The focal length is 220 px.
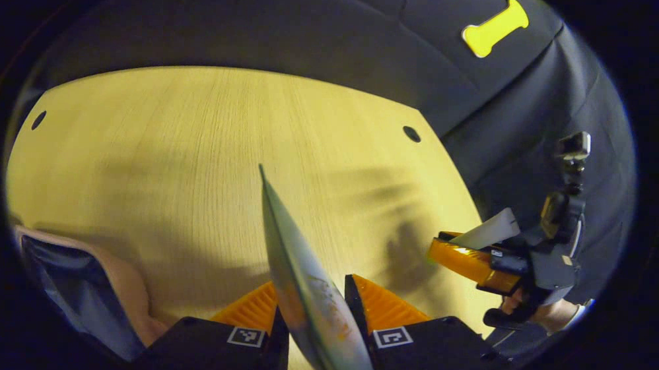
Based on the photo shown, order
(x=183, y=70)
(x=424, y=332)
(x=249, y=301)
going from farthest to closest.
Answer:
(x=183, y=70) → (x=249, y=301) → (x=424, y=332)

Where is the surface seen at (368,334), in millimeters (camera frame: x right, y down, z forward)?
(17, 71, 68)

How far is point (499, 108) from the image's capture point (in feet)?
1.64

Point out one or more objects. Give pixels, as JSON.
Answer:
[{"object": "wooden table", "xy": [175, 159]}, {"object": "flat tube", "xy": [312, 297]}]

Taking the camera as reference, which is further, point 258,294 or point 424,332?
point 258,294

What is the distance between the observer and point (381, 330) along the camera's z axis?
66 mm

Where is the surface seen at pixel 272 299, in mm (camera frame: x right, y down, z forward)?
(-31, 72, 99)

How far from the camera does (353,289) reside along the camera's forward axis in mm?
119

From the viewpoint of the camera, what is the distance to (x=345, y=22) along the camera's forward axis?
242 millimetres

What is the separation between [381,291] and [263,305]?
68mm

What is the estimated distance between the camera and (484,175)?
2.125ft

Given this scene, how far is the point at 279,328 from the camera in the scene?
75mm

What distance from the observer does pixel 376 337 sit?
0.06 meters

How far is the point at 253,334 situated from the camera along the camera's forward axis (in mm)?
61

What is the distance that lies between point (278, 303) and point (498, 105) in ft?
2.67

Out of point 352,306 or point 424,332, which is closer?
point 424,332

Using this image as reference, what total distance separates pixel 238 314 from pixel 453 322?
3.92 inches
